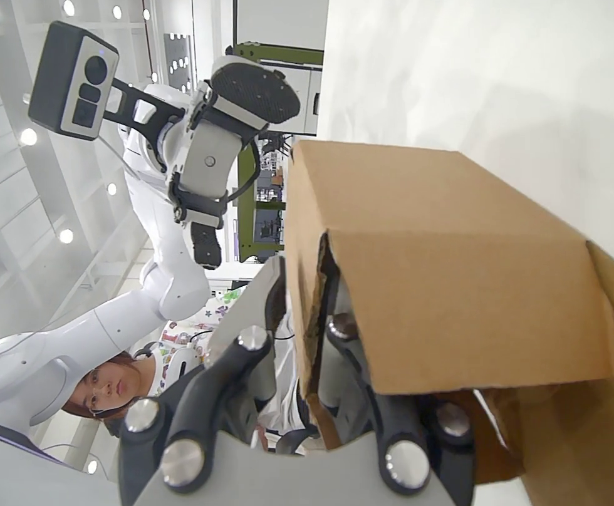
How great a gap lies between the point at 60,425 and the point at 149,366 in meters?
3.721

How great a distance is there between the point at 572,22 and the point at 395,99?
140 mm

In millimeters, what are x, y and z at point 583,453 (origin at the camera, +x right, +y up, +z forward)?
(80, -58, 76)

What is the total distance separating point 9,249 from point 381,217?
524.5cm

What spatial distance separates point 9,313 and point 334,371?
17.640 ft

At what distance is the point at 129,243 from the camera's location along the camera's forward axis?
5.748 m

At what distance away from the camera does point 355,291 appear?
0.068m

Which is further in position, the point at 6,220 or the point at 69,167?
the point at 69,167

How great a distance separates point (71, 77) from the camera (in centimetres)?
17.5

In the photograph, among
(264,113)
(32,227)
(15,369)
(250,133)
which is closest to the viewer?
(264,113)

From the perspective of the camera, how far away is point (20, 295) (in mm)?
3838

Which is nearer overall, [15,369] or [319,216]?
[319,216]

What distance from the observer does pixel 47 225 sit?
430.3 cm

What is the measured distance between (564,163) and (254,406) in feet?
0.399

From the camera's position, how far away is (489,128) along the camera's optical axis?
12.4cm

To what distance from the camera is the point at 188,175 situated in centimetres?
23.3

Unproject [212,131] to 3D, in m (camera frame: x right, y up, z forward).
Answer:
(-0.072, 0.093, 0.225)

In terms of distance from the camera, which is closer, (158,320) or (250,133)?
(250,133)

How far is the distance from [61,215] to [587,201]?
232.42 inches

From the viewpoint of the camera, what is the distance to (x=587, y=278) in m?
0.070

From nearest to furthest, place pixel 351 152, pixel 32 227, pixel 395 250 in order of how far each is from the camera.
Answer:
pixel 395 250, pixel 351 152, pixel 32 227

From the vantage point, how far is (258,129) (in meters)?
0.221

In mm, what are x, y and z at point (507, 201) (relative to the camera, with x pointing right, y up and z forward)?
(65, 17, 94)
